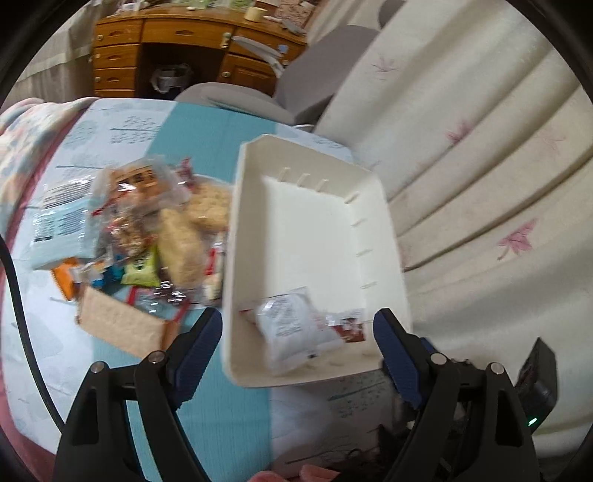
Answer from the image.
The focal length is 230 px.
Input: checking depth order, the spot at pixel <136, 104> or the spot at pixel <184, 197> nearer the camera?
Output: the spot at pixel <184, 197>
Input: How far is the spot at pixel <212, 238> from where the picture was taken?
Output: about 290 mm
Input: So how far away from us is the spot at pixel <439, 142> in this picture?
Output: about 288 mm
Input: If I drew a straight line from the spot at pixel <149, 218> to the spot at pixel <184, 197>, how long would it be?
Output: about 54 mm
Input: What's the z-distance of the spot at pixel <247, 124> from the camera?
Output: about 417 mm
